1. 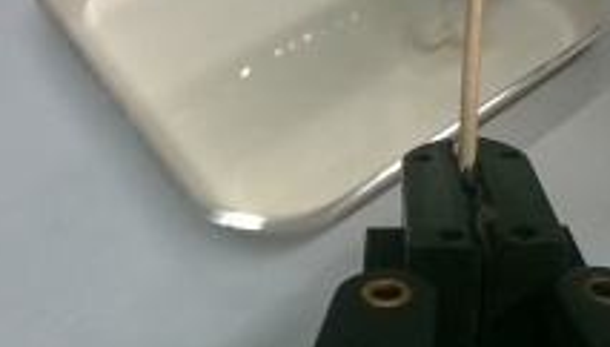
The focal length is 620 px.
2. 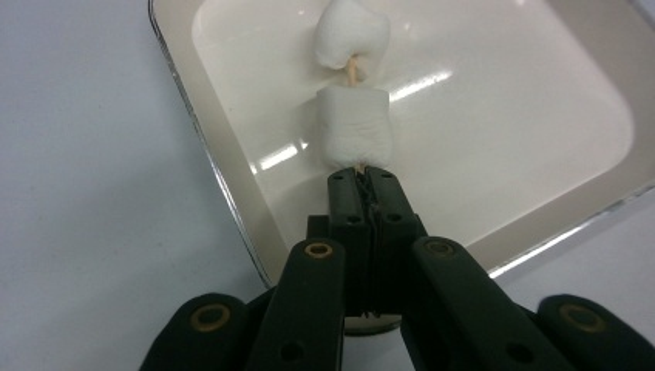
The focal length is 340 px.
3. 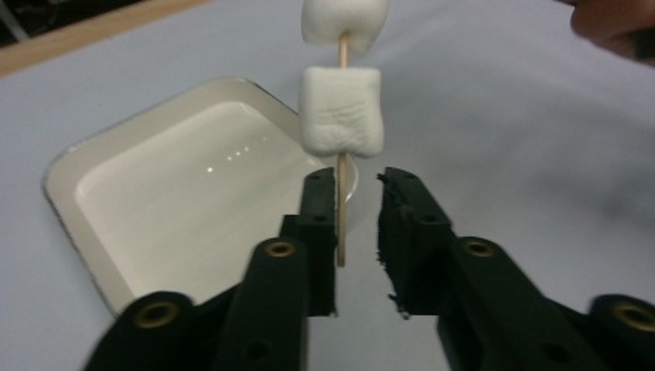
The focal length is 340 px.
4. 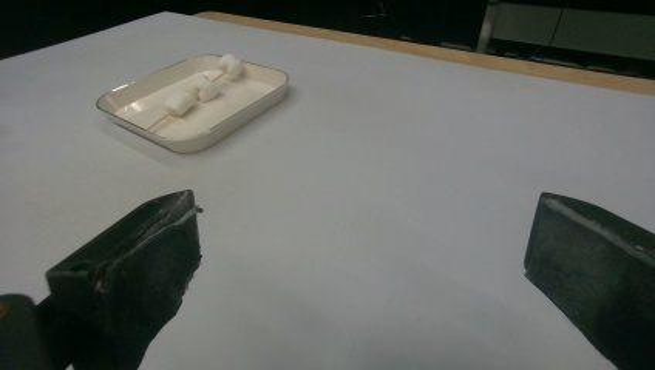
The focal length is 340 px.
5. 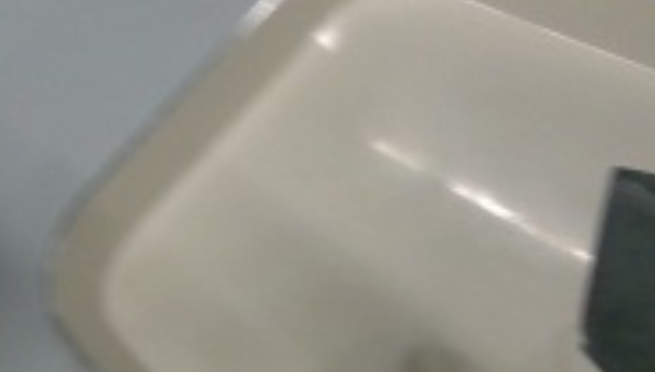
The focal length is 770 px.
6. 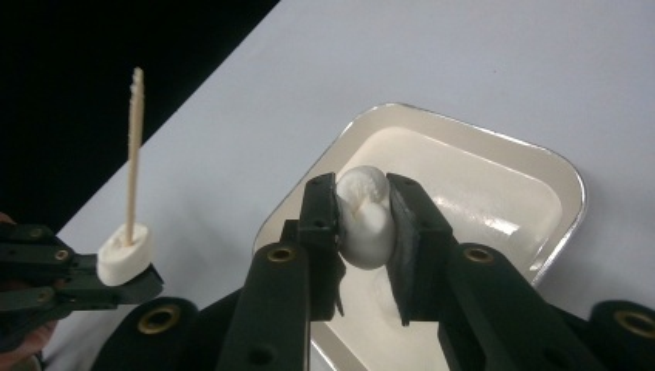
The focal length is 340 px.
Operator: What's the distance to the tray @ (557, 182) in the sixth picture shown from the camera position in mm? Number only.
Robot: 167
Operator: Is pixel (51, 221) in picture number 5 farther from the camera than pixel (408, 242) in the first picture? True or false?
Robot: True.
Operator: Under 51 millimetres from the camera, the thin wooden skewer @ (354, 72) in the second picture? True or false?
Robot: False.
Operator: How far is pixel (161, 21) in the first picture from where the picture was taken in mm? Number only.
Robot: 228
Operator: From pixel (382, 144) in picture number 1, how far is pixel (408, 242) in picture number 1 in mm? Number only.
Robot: 109
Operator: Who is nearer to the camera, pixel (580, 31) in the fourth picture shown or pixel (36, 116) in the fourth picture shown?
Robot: pixel (36, 116) in the fourth picture shown
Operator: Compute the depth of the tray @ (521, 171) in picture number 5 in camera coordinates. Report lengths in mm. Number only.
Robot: 192
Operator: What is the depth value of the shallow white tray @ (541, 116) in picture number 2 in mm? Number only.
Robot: 123
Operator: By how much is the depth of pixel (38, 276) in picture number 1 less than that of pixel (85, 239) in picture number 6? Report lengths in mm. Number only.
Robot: 202
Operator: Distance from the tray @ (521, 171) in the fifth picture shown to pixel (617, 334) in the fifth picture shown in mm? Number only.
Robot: 100
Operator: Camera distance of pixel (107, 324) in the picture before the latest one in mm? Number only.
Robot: 203
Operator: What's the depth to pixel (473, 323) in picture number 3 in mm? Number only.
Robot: 61
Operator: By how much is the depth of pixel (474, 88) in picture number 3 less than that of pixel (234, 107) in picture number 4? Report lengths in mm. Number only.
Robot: 52
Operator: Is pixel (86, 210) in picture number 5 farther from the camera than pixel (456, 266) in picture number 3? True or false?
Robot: True.
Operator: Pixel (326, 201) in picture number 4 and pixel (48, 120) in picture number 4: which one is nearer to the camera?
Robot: pixel (326, 201) in picture number 4
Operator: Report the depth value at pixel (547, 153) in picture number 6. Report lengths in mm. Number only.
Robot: 167
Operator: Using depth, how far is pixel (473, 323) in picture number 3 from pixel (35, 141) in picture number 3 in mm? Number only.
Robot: 308
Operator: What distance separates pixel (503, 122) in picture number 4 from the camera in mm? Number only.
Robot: 298
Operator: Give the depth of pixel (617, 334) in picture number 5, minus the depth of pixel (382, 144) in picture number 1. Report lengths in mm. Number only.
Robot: -91
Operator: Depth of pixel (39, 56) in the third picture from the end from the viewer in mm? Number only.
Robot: 485
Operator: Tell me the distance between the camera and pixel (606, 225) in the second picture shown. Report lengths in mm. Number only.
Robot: 114
